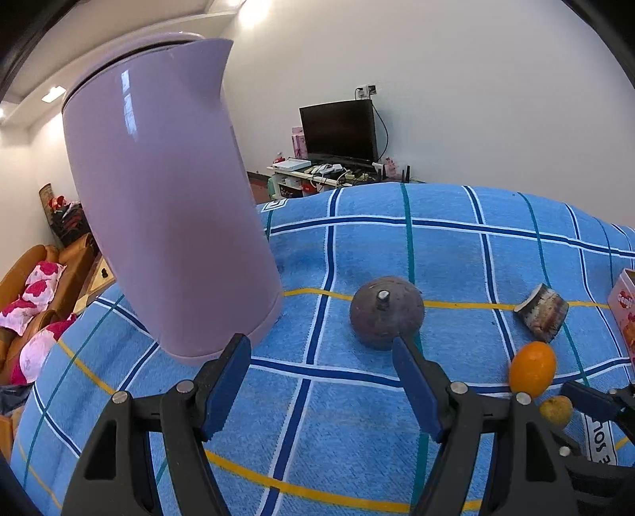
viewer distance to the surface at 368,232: 226 millimeters
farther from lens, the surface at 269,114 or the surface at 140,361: The surface at 269,114
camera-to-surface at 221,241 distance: 143 millimeters
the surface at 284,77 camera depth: 1876 millimeters
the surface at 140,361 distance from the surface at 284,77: 2690 millimeters
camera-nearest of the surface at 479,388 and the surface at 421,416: The surface at 421,416
